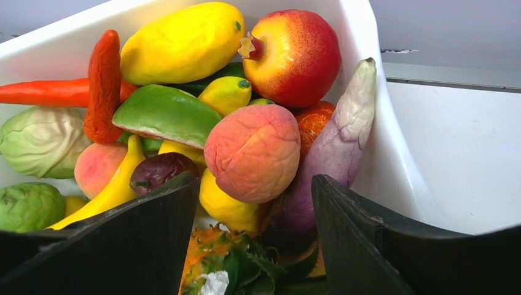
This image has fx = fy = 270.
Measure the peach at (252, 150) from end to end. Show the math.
Actual size ≈ 6.2 cm
Edge pixels: (252, 105), (252, 203)
Apparent size = 203 - 105 = 98 px
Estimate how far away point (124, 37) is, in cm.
24.2
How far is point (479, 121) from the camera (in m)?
0.26
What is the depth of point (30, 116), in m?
0.28
